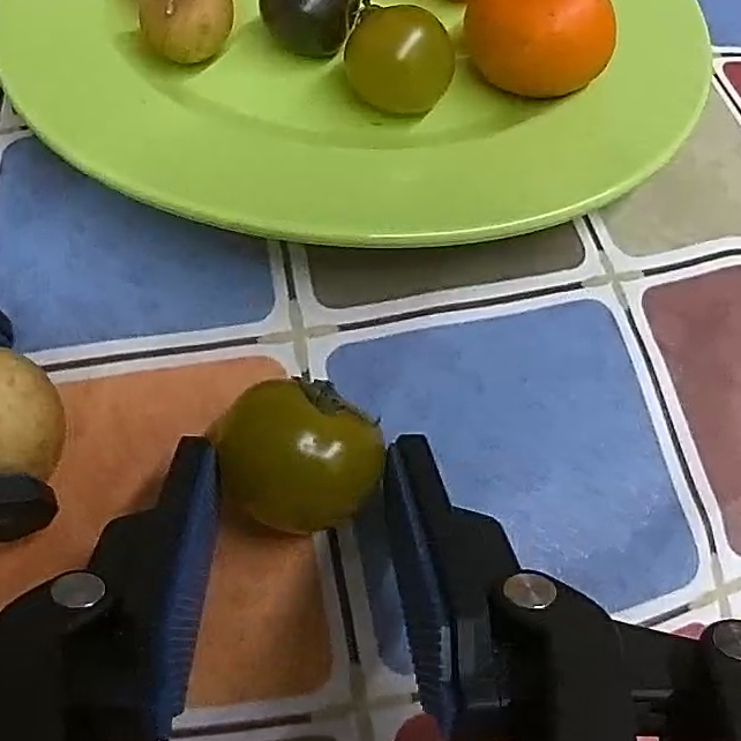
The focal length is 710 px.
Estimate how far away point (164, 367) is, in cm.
14.6
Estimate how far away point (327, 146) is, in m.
0.170
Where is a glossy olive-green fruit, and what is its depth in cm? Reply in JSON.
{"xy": [396, 60], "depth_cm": 16.5}
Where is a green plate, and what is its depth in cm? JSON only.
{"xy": [262, 143], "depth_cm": 16.4}
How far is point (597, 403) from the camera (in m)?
0.141
